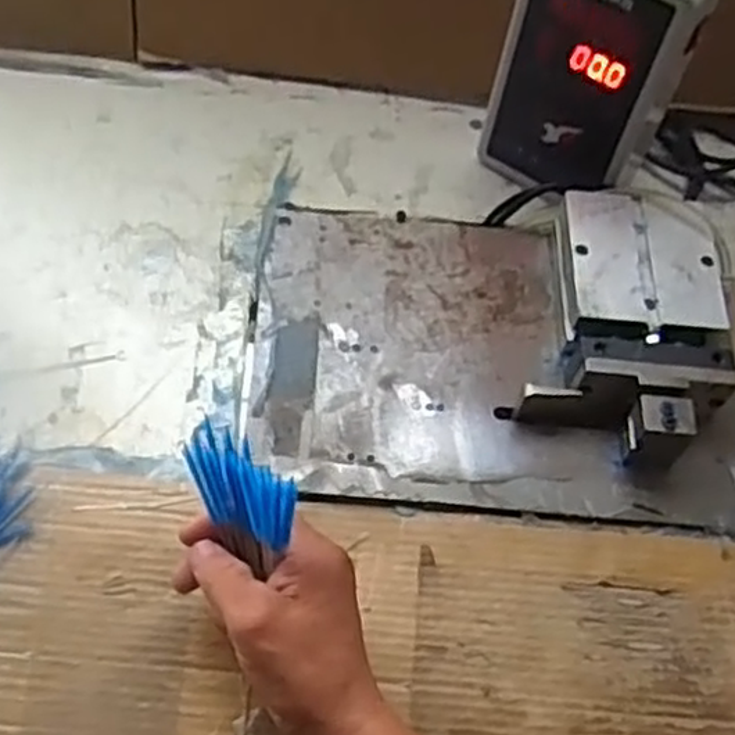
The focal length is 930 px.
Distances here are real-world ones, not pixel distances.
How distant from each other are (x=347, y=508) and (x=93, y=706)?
0.181 meters

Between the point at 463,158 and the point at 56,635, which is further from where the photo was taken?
the point at 463,158

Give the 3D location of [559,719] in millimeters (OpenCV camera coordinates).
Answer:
(103, 191, 489)

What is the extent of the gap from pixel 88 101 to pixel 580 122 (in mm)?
373

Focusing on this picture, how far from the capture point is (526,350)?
62.7 cm

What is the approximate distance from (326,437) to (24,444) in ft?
0.606

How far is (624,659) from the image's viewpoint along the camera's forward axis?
517mm

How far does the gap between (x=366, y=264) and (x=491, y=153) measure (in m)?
0.147

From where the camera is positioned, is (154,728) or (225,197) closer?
(154,728)

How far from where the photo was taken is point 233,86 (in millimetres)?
776

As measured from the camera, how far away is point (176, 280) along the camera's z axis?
647 mm

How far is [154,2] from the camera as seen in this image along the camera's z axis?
797mm

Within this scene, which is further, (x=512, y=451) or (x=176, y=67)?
(x=176, y=67)

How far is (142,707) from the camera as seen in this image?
0.467 m

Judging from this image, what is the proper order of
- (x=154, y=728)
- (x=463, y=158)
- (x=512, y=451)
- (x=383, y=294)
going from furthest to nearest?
(x=463, y=158) > (x=383, y=294) > (x=512, y=451) > (x=154, y=728)

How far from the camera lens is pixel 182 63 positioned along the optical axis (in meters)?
0.799

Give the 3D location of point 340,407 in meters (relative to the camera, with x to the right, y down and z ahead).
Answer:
(-0.018, 0.027, 0.580)

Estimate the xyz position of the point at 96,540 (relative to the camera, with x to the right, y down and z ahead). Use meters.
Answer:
(-0.157, 0.100, 0.516)

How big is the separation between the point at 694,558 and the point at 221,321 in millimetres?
336

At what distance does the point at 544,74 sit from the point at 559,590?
35.3 centimetres

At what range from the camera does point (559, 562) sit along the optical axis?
545 millimetres

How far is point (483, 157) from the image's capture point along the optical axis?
0.740 m

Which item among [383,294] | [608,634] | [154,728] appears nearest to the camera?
[154,728]
